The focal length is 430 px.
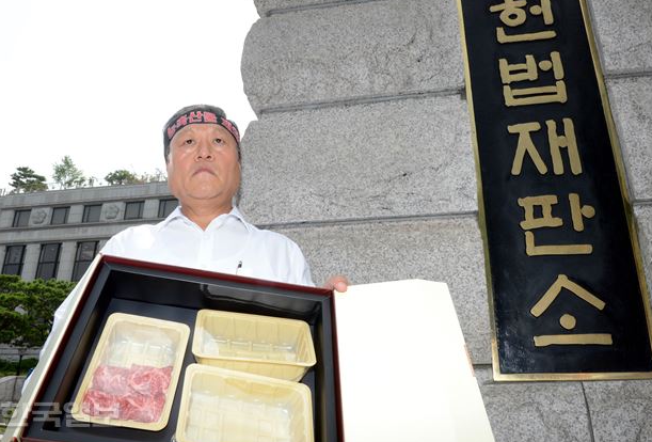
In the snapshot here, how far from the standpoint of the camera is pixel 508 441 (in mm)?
2485

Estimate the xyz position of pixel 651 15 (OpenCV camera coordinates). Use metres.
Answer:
(2.42, -1.53, 3.25)

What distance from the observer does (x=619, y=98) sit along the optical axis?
10.1 feet

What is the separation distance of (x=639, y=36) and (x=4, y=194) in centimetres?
5299

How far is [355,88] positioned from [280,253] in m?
1.54

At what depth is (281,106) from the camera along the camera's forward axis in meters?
3.42

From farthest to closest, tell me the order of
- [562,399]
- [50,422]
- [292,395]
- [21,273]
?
[21,273]
[562,399]
[292,395]
[50,422]

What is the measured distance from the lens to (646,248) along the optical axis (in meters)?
2.71

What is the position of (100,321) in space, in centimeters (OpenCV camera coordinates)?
(-75, 33, 142)

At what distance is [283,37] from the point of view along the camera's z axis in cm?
356

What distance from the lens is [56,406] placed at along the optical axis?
1.06 m

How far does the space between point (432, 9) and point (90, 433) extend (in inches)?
141

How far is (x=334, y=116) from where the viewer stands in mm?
3313

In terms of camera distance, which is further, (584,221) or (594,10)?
(594,10)

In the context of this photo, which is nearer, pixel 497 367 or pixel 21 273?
pixel 497 367

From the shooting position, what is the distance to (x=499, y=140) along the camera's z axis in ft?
9.98

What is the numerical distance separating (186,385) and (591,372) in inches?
91.9

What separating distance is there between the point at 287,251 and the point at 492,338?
1.37 meters

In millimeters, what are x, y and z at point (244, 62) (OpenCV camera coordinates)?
(-668, -1304, 3548)

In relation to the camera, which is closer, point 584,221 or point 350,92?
point 584,221

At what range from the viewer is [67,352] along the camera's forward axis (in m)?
1.17

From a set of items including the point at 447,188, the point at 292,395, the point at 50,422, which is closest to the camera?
the point at 50,422

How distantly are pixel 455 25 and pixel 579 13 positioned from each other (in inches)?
36.4
